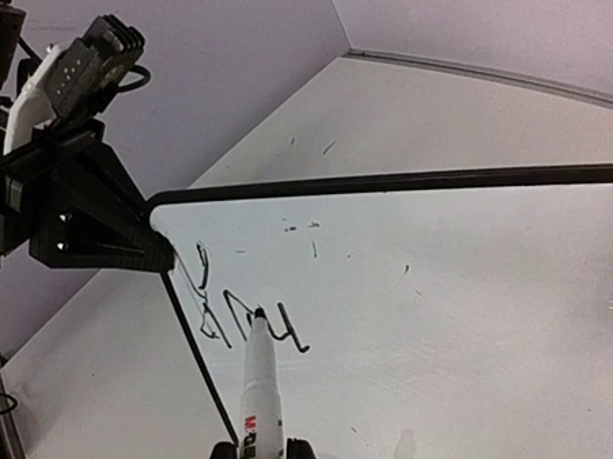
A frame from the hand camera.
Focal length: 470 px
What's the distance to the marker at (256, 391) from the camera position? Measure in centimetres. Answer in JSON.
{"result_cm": 11.5}
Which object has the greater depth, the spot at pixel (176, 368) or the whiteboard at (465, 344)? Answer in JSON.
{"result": "spot at pixel (176, 368)"}
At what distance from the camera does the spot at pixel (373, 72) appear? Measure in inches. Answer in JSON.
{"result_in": 26.3}
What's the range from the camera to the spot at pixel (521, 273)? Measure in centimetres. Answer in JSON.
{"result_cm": 17.6}
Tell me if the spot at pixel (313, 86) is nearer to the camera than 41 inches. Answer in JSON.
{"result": true}
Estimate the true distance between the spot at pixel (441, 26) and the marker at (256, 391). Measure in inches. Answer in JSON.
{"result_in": 24.6}
